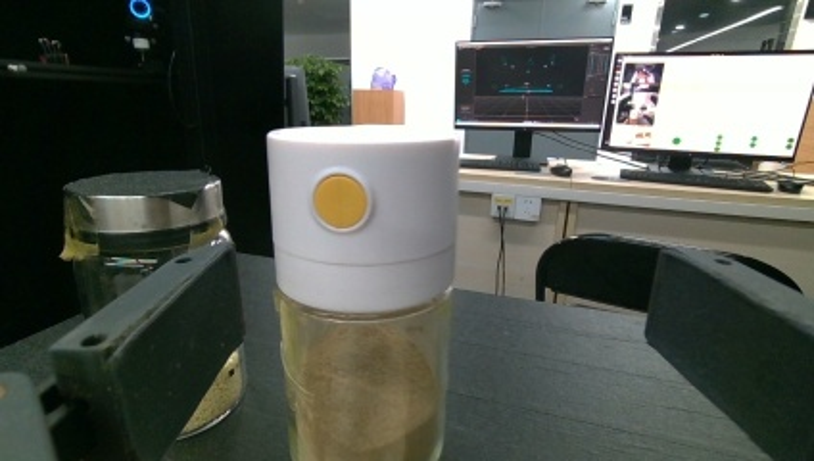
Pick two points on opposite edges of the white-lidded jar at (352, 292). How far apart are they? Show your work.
True size ≈ 5.3 cm
Endpoints: (277, 292), (450, 292)
Apparent size = 450 − 277 = 173 px
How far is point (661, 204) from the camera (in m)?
1.308
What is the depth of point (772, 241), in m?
1.254
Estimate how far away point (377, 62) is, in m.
4.571
